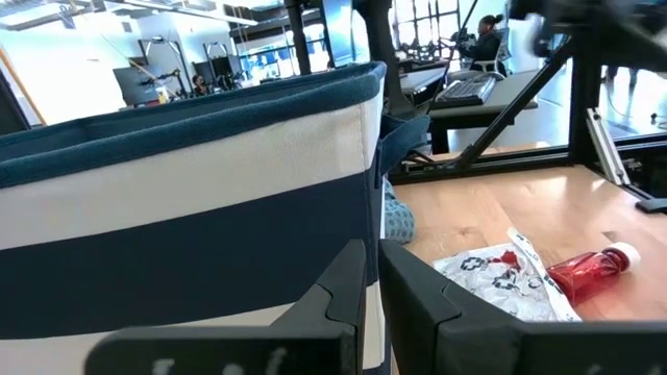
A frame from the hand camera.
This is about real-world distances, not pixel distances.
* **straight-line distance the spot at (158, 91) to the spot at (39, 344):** 431.1 cm
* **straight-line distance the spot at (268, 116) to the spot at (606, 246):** 46.4 cm
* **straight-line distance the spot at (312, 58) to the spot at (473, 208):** 90.0 cm
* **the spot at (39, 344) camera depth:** 18.0 cm
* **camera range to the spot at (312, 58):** 123.2 cm
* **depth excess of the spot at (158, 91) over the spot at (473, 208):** 329.4 cm
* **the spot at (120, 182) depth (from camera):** 14.1 cm
